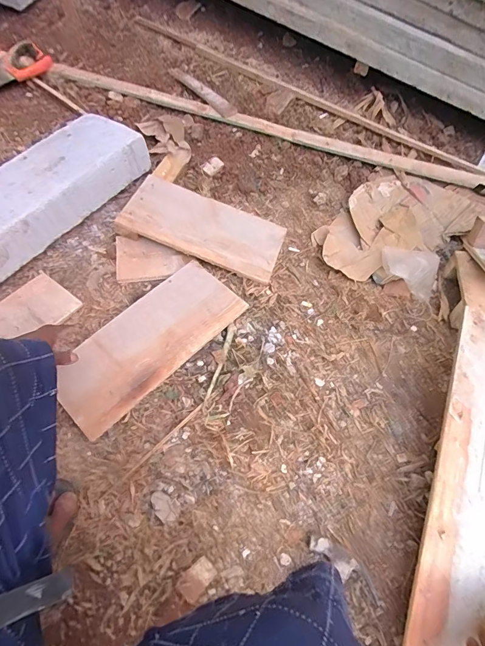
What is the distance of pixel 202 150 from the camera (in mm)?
1126

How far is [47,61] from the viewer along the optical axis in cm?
129.4

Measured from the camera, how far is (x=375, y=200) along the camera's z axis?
3.410ft

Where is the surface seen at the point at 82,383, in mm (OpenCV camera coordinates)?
(-306, 116, 718)

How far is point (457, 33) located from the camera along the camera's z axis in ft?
3.419

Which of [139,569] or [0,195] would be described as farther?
[0,195]

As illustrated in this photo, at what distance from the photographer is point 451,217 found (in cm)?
105.2

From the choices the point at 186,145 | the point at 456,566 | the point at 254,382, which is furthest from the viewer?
the point at 186,145

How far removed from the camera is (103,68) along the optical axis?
131.5cm

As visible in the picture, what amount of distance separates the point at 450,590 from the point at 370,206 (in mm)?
858

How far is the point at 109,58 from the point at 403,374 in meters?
1.416

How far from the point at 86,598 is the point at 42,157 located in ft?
3.139

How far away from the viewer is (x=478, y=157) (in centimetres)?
123.0

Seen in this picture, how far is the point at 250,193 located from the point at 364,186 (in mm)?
323

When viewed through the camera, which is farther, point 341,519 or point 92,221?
point 92,221

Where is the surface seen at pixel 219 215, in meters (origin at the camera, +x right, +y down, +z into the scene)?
(-0.060, -0.273, 0.955)

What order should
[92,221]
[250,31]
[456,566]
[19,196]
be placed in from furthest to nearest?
[250,31]
[92,221]
[19,196]
[456,566]

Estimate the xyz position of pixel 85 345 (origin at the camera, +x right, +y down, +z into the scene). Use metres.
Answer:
(-0.322, 0.045, 0.768)

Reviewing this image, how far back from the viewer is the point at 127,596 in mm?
576

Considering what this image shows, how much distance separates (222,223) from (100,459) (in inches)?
23.64

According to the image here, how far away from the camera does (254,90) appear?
1229 mm

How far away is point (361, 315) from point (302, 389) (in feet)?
0.752

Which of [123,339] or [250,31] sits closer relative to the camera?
[123,339]
